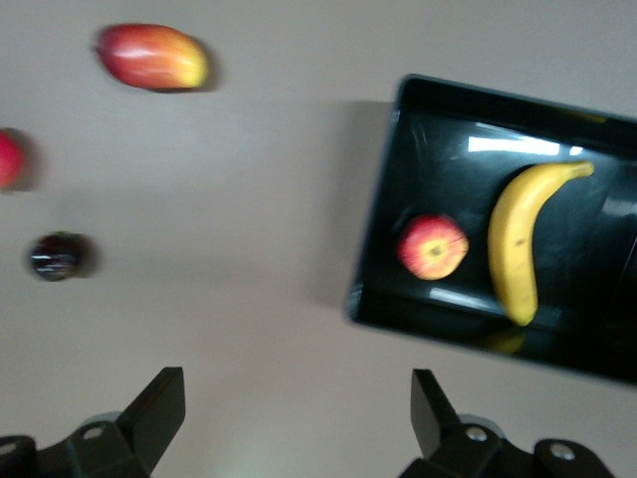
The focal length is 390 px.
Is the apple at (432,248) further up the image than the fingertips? yes
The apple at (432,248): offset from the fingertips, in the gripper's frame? right: 4.9in; up: 1.4in; forward: 9.4in
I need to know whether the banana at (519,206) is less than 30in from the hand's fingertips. yes
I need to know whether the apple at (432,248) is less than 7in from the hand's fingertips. no
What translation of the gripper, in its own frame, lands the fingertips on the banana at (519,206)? right: 8.6in; up: 3.1in; forward: 9.8in
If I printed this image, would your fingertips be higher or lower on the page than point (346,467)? higher
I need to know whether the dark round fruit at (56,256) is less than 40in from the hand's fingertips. yes
